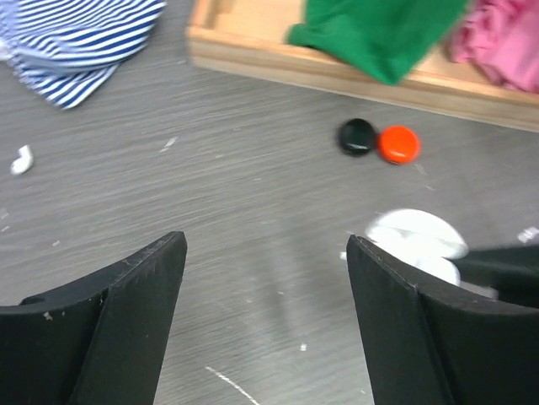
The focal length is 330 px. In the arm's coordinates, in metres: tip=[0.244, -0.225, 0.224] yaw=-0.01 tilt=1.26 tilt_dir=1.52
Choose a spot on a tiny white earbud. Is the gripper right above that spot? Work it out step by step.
Tiny white earbud: at (23, 164)
Going straight down, the gripper lands at: (241, 292)
Offset right in the image ~ -0.246 m
Offset up in the image ~ 0.131 m
Image right, in the arm's axes = (cos(yaw), sin(yaw)) = (cos(-0.01), sin(-0.01)) = (1.000, -0.010)
Image up, in the arm's axes = (-sin(yaw), cos(yaw)) = (0.010, 1.000)
Move = offset right * image right + offset up * image up = -0.246 * (1.000, -0.010) + 0.131 * (0.010, 1.000) = (-0.245, 0.133) m
Target = tip + move = (0.244, -0.225) + (-0.245, 0.133) = (-0.001, -0.092) m
Length of the move = sqrt((-0.245)**2 + 0.133**2) = 0.279 m
Lined up (within 0.02 m)? 0.279 >= 0.02, so no
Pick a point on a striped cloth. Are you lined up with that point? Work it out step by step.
Striped cloth: at (66, 45)
Going straight down, the gripper lands at: (241, 292)
Offset right in the image ~ -0.215 m
Offset up in the image ~ 0.264 m
Image right, in the arm's axes = (cos(yaw), sin(yaw)) = (cos(-0.01), sin(-0.01)) = (1.000, -0.010)
Image up, in the arm's axes = (-sin(yaw), cos(yaw)) = (0.010, 1.000)
Move = offset right * image right + offset up * image up = -0.215 * (1.000, -0.010) + 0.264 * (0.010, 1.000) = (-0.212, 0.266) m
Target = tip + move = (0.244, -0.225) + (-0.212, 0.266) = (0.032, 0.041) m
Length of the move = sqrt((-0.212)**2 + 0.266**2) = 0.340 m
Lined up (within 0.02 m)? 0.340 >= 0.02, so no
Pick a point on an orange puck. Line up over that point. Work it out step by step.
Orange puck: at (399, 145)
Going straight down, the gripper lands at: (241, 292)
Offset right in the image ~ 0.182 m
Offset up in the image ~ 0.174 m
Image right, in the arm's axes = (cos(yaw), sin(yaw)) = (cos(-0.01), sin(-0.01)) = (1.000, -0.010)
Image up, in the arm's axes = (-sin(yaw), cos(yaw)) = (0.010, 1.000)
Move = offset right * image right + offset up * image up = 0.182 * (1.000, -0.010) + 0.174 * (0.010, 1.000) = (0.184, 0.172) m
Target = tip + move = (0.244, -0.225) + (0.184, 0.172) = (0.428, -0.053) m
Length of the move = sqrt(0.184**2 + 0.172**2) = 0.252 m
Lined up already (within 0.02 m)? 0.252 >= 0.02, so no
